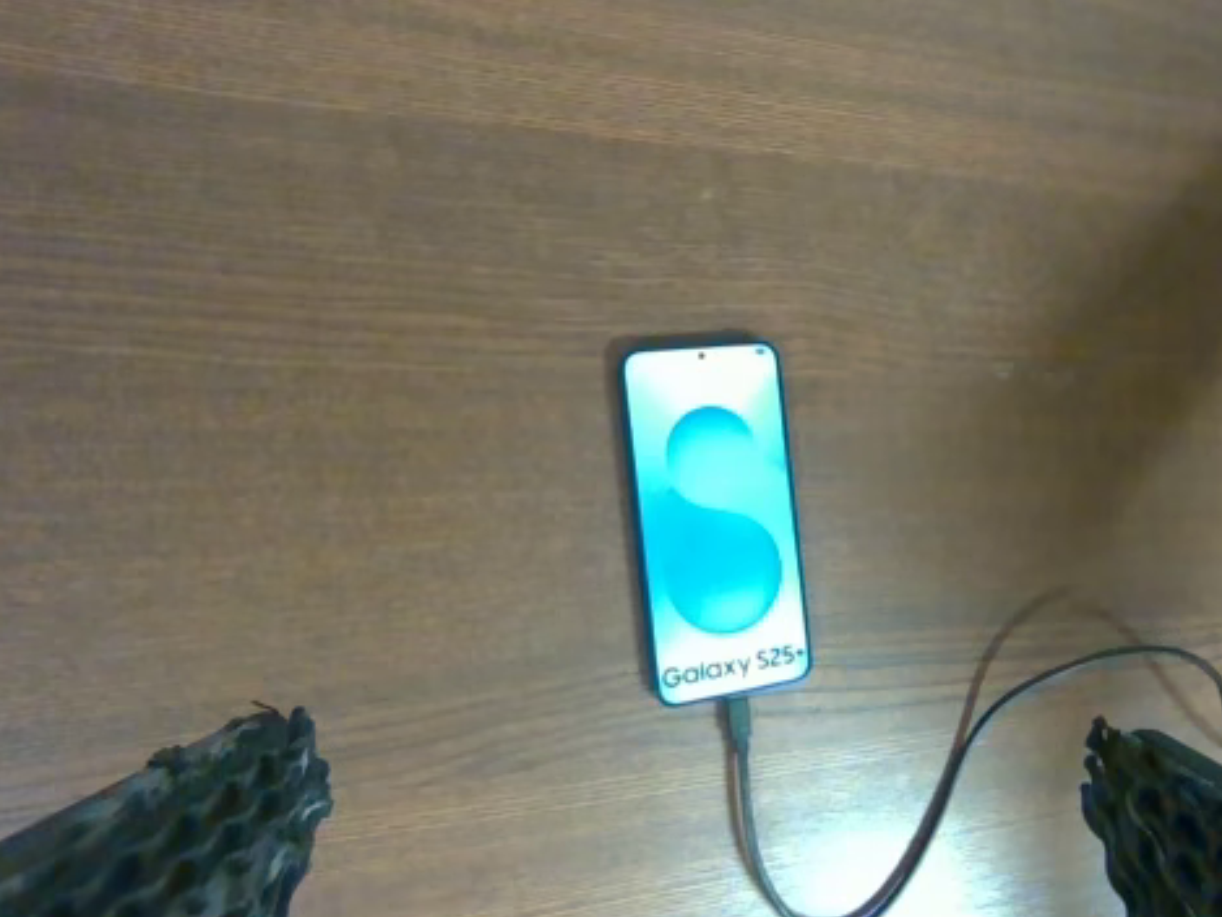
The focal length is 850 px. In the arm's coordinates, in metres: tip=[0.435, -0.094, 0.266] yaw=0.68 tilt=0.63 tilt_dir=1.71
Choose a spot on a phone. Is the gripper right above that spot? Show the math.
Phone: at (702, 389)
Spot straight below the gripper: (488, 593)
Error right in the picture ~ 0.089 m
Error up in the picture ~ 0.090 m
Picture right, in the arm's axes = (cos(yaw), sin(yaw)) = (cos(0.68), sin(0.68)) = (0.778, 0.629)
Picture up, in the arm's axes = (-sin(yaw), cos(yaw)) = (-0.629, 0.778)
Move = error right * picture right + error up * picture up = 0.089 * (0.778, 0.629) + 0.090 * (-0.629, 0.778) = (0.013, 0.126) m
New position = tip + move = (0.435, -0.094) + (0.013, 0.126) = (0.448, 0.032) m
Distance to move = sqrt(0.013**2 + 0.126**2) = 0.127 m
Lined up (within 0.02 m)? 0.127 >= 0.02, so no
